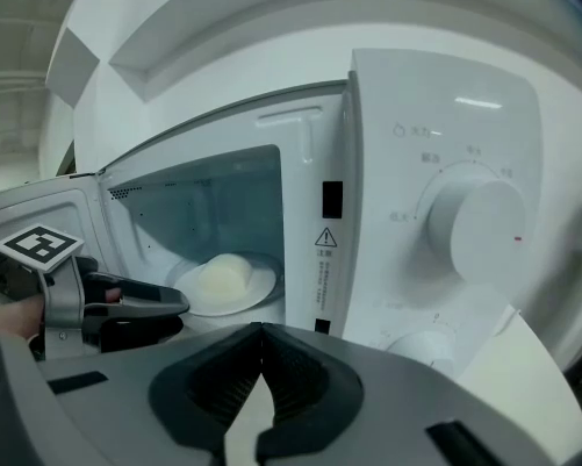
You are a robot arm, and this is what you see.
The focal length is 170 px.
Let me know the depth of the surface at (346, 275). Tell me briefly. It's about 9.1 cm away.
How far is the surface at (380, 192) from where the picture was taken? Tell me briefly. 6.5 cm.
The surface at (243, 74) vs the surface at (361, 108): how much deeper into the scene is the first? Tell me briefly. By about 27.9 cm.
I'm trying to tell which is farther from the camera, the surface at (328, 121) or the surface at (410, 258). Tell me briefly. The more distant is the surface at (328, 121).
